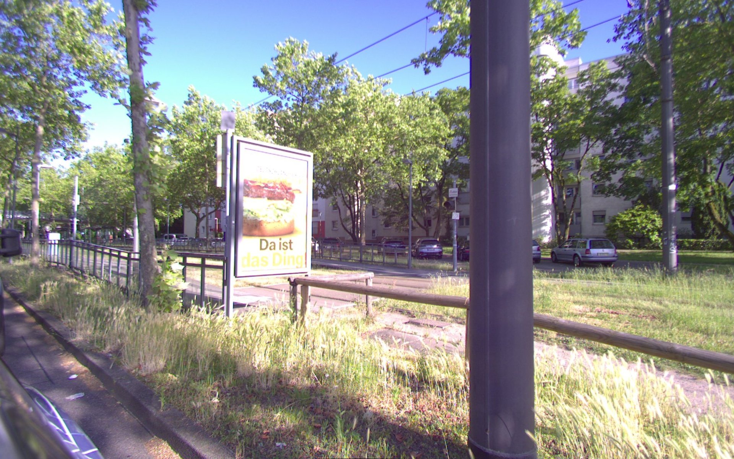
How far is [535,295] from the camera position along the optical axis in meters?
8.69

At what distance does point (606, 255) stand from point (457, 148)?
883 inches

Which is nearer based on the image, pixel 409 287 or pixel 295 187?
pixel 295 187

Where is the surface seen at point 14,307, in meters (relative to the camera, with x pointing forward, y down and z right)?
(7.77, 1.57, -7.07)

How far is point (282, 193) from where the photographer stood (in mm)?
5871

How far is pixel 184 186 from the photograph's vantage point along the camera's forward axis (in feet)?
121

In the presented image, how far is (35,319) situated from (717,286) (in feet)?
44.0

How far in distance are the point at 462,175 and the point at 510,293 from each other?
3146 centimetres

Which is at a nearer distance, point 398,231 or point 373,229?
point 398,231

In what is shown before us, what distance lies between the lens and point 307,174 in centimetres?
624

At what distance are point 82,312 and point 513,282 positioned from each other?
10.2 meters

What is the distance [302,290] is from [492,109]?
27.6 ft

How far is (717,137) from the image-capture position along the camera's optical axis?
18747mm

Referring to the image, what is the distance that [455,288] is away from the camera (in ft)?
29.4

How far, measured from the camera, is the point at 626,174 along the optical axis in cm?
3040

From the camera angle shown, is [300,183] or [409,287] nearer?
[300,183]

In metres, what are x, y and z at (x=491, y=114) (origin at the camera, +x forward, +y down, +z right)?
(1.99, -0.58, 0.68)

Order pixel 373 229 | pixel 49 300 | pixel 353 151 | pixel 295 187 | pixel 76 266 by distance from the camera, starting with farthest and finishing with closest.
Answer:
pixel 373 229 > pixel 353 151 > pixel 76 266 > pixel 49 300 > pixel 295 187

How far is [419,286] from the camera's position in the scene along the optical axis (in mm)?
10972

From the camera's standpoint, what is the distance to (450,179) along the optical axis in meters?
40.8

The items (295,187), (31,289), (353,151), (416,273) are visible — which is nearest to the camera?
(295,187)

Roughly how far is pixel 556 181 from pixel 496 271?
23.4 metres

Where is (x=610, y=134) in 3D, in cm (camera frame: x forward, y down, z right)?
(2714, -650, 1771)
